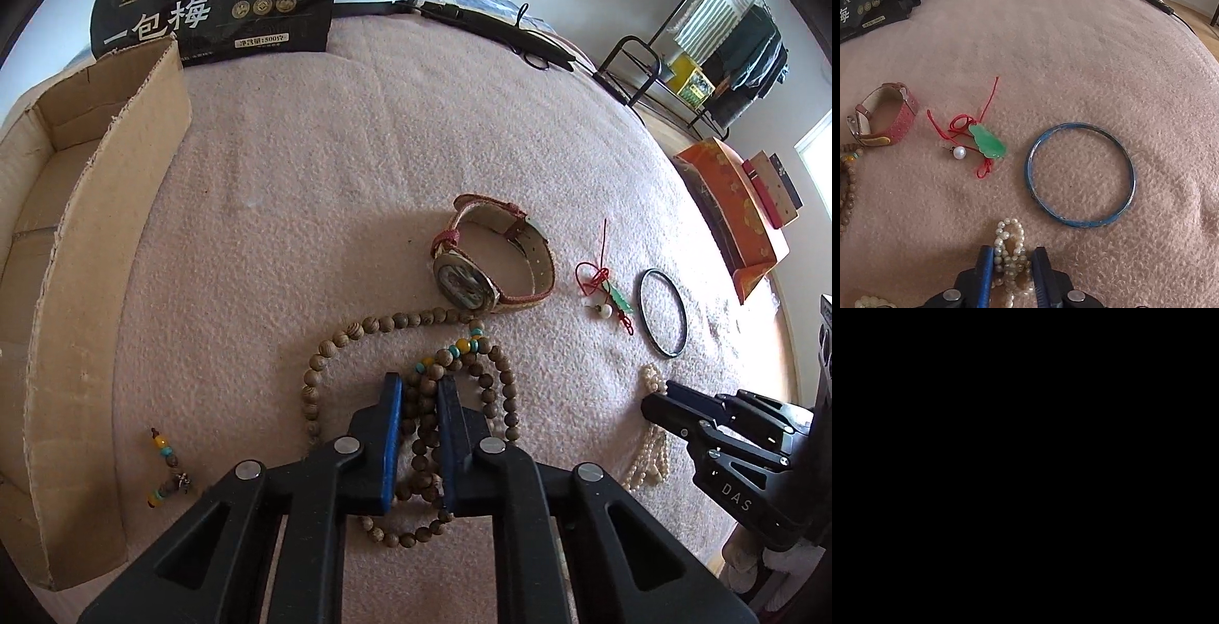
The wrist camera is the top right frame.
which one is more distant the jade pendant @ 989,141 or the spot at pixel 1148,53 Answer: spot at pixel 1148,53
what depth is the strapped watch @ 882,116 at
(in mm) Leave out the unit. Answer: 165
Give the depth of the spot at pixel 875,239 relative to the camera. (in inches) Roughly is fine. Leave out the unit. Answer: 5
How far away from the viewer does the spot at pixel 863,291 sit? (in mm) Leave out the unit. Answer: 99
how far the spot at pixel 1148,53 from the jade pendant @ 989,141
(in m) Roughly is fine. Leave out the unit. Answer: 0.20
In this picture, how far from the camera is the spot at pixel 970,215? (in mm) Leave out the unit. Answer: 126
